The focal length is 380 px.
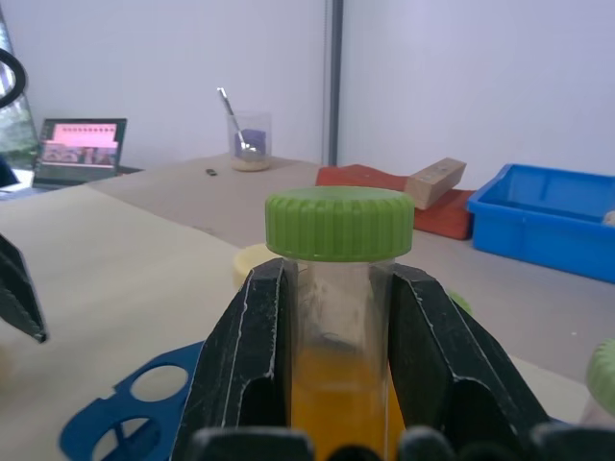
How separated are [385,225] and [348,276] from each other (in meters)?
0.012

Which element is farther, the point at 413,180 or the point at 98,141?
the point at 98,141

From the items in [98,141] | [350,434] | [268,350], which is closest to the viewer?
[268,350]

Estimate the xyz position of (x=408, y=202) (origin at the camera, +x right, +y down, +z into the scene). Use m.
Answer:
(0.022, -0.006, 0.078)

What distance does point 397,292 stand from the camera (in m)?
0.083

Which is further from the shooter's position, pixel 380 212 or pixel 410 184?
pixel 410 184

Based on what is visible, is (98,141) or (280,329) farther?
(98,141)

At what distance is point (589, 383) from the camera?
0.127 meters

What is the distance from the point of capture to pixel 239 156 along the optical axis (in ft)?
2.552

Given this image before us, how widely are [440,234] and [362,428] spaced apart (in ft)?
1.374

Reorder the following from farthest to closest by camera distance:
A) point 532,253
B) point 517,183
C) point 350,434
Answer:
point 517,183
point 532,253
point 350,434

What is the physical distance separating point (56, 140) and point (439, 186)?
1.203 m

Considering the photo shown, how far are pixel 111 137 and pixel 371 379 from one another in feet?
4.141

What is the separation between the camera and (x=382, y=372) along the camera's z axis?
84 mm

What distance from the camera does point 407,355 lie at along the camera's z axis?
0.076 metres

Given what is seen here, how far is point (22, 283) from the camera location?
13.9 cm

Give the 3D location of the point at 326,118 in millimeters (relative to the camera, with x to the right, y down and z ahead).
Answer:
(63, -299, 1020)

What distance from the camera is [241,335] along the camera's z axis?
0.064m

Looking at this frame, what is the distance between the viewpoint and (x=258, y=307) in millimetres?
72

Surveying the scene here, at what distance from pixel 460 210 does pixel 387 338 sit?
420 millimetres

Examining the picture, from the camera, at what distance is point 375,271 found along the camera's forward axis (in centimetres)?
7.6

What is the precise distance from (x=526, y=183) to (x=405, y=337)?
1.960 ft

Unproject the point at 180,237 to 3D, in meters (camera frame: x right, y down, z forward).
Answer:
(-0.149, 0.010, 0.460)
